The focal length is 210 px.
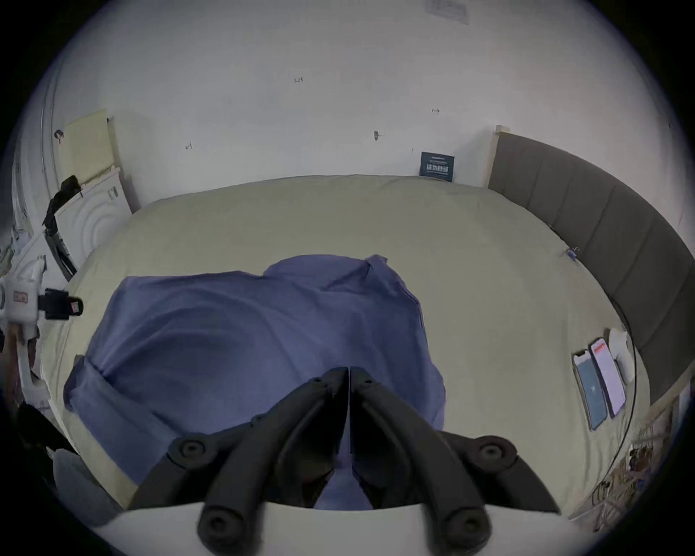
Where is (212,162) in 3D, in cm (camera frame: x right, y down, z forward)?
(-69.8, -59.7, 80.4)

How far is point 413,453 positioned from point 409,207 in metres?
0.57

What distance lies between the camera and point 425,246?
0.38m

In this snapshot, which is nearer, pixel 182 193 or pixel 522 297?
pixel 522 297

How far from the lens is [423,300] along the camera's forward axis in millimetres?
283

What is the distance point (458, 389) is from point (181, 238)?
2.252 ft

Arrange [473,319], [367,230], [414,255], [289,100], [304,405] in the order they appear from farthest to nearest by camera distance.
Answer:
[289,100], [367,230], [414,255], [473,319], [304,405]

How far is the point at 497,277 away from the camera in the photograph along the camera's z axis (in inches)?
12.34

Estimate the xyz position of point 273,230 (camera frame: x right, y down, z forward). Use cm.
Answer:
(-16.6, -10.7, 43.8)

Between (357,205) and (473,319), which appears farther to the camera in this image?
(357,205)

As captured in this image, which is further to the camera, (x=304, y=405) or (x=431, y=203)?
(x=431, y=203)

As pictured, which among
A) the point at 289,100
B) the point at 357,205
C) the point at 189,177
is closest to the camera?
the point at 357,205

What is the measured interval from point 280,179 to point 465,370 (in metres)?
0.95

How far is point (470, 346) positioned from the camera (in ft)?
0.74

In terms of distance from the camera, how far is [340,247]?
0.38m

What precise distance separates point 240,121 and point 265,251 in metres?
0.82

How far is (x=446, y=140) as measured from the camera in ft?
2.49

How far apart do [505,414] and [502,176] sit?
3.082 feet

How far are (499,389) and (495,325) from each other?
97 mm

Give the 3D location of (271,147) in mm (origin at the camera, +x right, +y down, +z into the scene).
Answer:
(-355, -608, 791)

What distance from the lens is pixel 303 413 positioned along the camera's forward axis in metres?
0.06

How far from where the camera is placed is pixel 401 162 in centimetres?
85.1

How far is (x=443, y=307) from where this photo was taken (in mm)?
274
